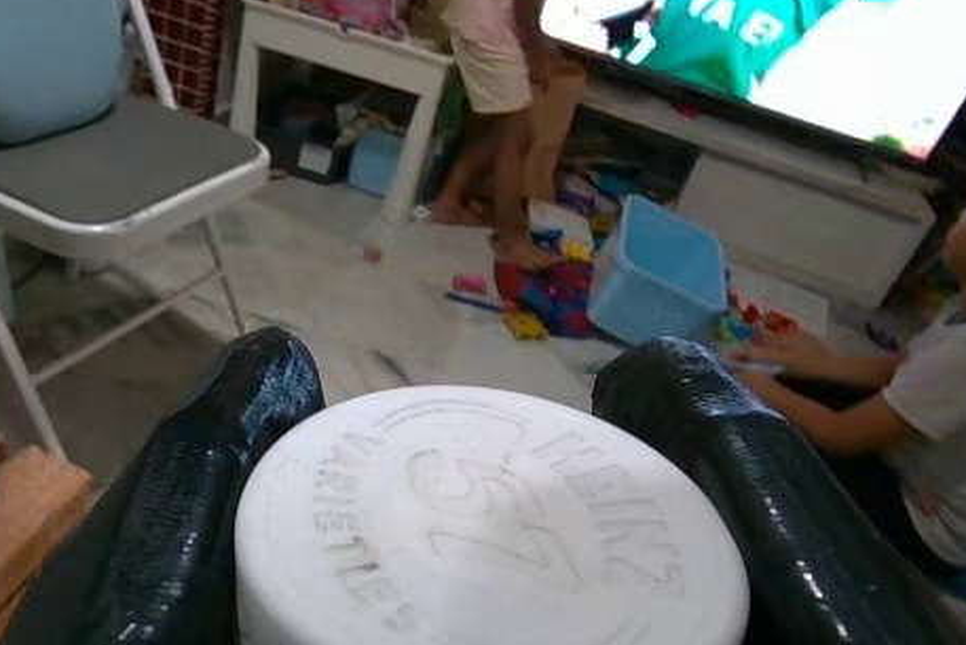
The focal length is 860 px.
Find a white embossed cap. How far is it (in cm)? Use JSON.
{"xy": [495, 595], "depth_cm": 5.9}
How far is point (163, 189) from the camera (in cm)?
101.7
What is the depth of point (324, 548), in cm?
6.1
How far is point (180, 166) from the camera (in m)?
1.078
